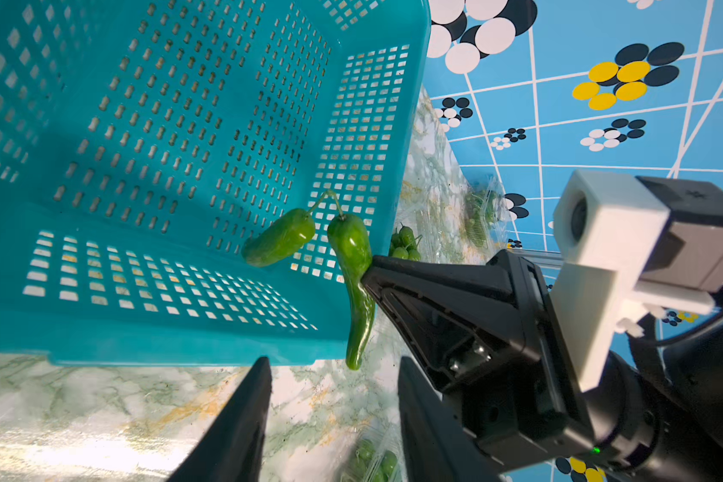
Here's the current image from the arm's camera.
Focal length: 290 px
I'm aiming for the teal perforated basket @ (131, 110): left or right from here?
Looks like left.
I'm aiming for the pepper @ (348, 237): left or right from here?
Looks like right.
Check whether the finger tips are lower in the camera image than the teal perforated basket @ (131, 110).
Yes.
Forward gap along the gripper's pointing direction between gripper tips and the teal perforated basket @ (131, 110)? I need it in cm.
Around 15.9 cm to go.
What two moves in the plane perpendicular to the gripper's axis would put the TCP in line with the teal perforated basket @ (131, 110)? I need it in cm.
Shift 14.5 cm left and 5.4 cm up.
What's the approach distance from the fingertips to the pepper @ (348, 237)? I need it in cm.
7.9 cm.
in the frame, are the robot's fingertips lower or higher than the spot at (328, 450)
In the frame, the robot's fingertips appear higher than the spot at (328, 450).
